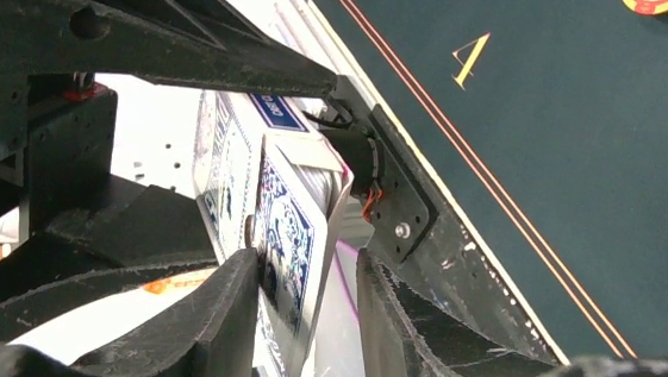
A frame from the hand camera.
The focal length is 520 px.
When the spot at x=182, y=245 and the spot at x=279, y=256 are compared by camera distance, the farther is the spot at x=182, y=245.
Taking depth into account, the spot at x=338, y=100 and the spot at x=511, y=151 are 22 cm apart.
The range offset of the spot at x=511, y=151 beyond the spot at x=178, y=24 is 20 cm.
The distance of the spot at x=178, y=24 from the spot at x=182, y=245 is about 8 cm.
In camera coordinates, the spot at x=338, y=100 has a depth of 53 cm.
The spot at x=478, y=372 appears at a camera distance of 6 cm.
